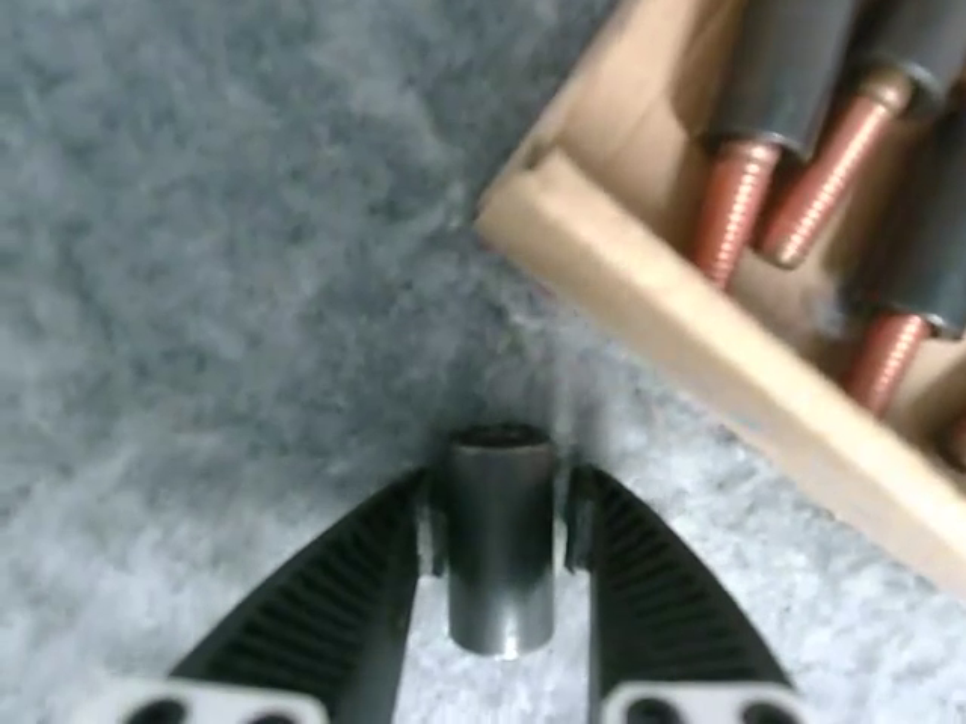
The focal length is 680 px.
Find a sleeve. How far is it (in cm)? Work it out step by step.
Position in the image: (498, 549)
Edge pixels: (491, 655), (495, 424)
Size in the image = sqrt((495 - 491)^2 + (655 - 424)^2) = 231 px
Physical size ≈ 3.5 cm
Depth = focal length * physical size / size in the image = 680 * 3.5 / 231 = 10.3 cm
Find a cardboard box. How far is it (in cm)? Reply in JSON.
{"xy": [679, 325], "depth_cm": 6.4}
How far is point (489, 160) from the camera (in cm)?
10.7
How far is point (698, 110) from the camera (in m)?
0.110
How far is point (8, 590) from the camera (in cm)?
10.9
